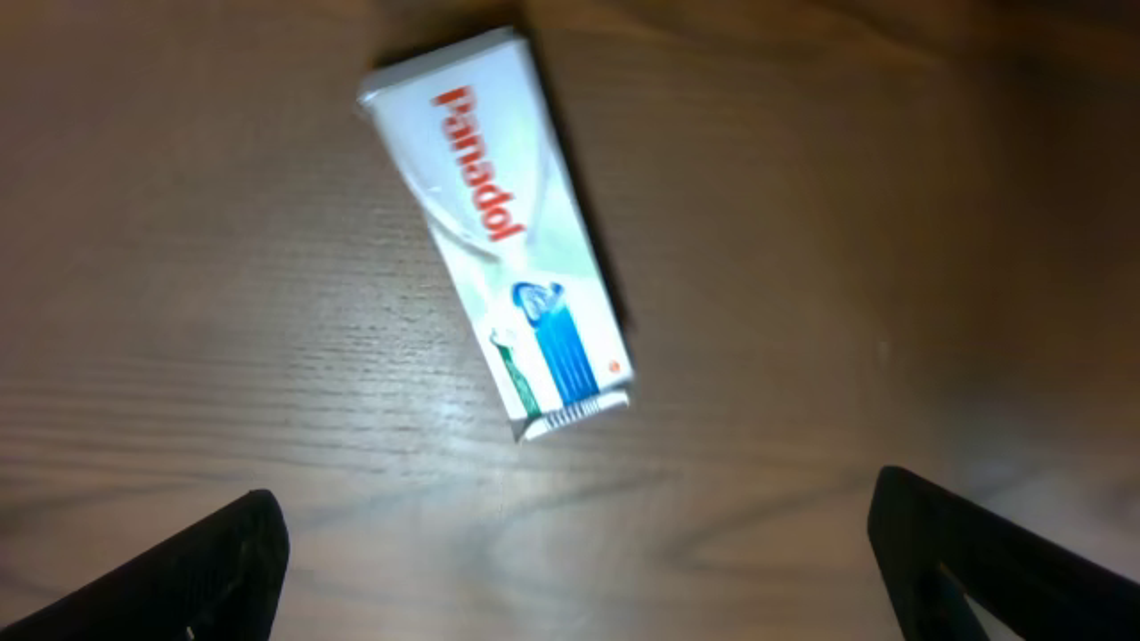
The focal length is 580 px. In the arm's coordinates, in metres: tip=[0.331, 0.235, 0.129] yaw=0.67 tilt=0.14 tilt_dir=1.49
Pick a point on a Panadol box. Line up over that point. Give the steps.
Panadol box: pixel (499, 241)
Spot straight below the gripper: (535, 316)
Error right in the picture ≈ -0.011 m
Error up in the picture ≈ 0.026 m
Picture right, in the arm's axes = (cos(yaw), sin(yaw)) = (cos(0.67), sin(0.67)) = (0.784, 0.621)
Picture up, in the arm's axes = (-sin(yaw), cos(yaw)) = (-0.621, 0.784)
Move = error right * picture right + error up * picture up = -0.011 * (0.784, 0.621) + 0.026 * (-0.621, 0.784) = (-0.025, 0.014) m
New position = tip + move = (0.331, 0.235) + (-0.025, 0.014) = (0.306, 0.249) m
Length of the move = sqrt((-0.025)^2 + 0.014^2) = 0.029 m
Lined up to begin with (within 0.02 m)? 0.029 >= 0.02, so no
